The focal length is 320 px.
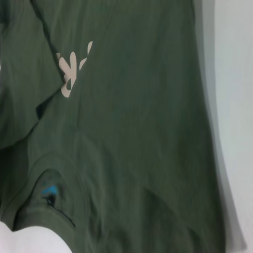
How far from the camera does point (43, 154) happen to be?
42.2cm

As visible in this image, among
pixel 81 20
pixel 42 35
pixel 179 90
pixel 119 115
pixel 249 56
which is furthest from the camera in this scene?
pixel 42 35

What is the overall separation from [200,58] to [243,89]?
4.2 centimetres

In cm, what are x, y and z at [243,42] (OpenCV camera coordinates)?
(7.7, -5.5, 21.3)

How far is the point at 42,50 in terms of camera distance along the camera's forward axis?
0.427 metres

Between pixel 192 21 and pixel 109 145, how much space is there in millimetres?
136

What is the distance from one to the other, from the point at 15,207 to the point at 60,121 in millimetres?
167

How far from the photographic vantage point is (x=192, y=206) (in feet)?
0.757

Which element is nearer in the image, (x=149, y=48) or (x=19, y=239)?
(x=149, y=48)

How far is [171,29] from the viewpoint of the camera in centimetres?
24.9

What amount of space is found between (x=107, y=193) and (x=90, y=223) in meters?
0.045

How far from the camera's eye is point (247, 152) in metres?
0.208

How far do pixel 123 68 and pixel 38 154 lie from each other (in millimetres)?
201

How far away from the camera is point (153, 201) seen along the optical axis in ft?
0.852

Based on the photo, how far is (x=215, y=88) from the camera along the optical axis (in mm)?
227

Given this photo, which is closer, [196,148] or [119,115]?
[196,148]

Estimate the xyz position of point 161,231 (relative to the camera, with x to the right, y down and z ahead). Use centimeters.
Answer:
(2.7, 8.3, 25.4)

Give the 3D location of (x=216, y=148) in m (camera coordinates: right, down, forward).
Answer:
(0.063, 0.016, 0.225)

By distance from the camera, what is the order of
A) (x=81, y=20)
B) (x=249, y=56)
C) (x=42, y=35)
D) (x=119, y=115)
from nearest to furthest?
(x=249, y=56), (x=119, y=115), (x=81, y=20), (x=42, y=35)

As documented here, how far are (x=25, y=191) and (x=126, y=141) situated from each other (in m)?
0.235

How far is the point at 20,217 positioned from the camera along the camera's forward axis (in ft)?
1.497

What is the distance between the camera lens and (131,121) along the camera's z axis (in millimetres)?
284

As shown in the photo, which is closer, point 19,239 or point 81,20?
point 81,20
